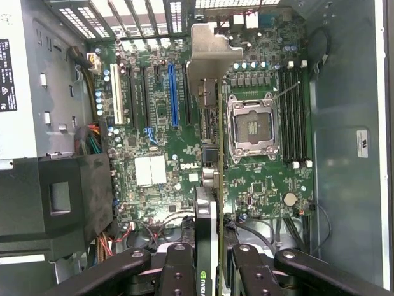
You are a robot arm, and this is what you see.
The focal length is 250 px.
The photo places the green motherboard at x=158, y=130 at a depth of 379 mm.
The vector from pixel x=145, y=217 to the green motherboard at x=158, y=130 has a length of 135 mm.
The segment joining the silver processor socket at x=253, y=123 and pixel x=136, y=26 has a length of 215 mm.
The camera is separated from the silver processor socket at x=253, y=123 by 382 mm.
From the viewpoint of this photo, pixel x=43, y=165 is 232 mm away.
